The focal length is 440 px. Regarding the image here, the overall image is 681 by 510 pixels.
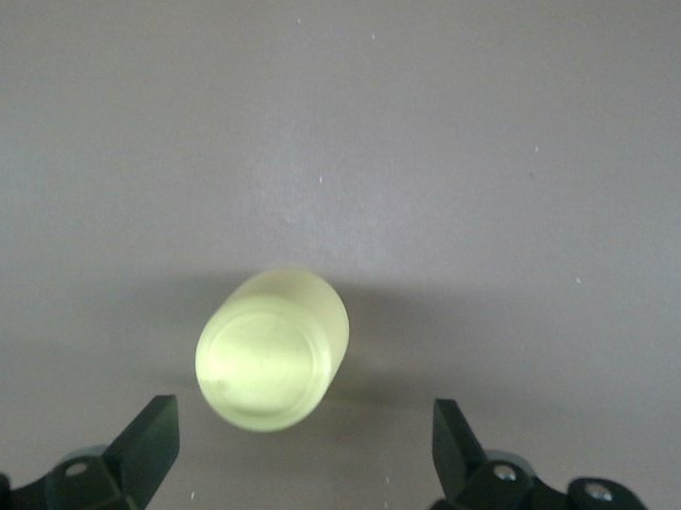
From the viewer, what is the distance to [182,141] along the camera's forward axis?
0.858ft

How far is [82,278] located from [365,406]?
187 mm

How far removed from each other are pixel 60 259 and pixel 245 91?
15.2 centimetres

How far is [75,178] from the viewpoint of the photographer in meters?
0.261

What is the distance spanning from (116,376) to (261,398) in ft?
0.456

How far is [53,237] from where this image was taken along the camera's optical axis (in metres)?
0.260

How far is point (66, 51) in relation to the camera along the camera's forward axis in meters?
0.262

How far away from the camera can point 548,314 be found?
260mm

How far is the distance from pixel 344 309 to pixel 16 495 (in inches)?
7.00

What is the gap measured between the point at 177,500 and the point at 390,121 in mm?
261

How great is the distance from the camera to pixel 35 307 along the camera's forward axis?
259mm

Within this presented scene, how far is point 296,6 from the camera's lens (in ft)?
0.865

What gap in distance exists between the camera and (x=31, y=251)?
0.853ft

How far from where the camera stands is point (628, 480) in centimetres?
25.9

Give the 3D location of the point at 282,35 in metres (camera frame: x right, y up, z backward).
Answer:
(-0.036, 0.135, -0.263)

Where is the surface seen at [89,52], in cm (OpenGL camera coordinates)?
(-15.4, 12.5, -26.2)

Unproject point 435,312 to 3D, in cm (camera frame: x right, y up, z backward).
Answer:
(5.7, -3.4, -26.0)

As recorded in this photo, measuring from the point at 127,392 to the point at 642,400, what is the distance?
309 millimetres
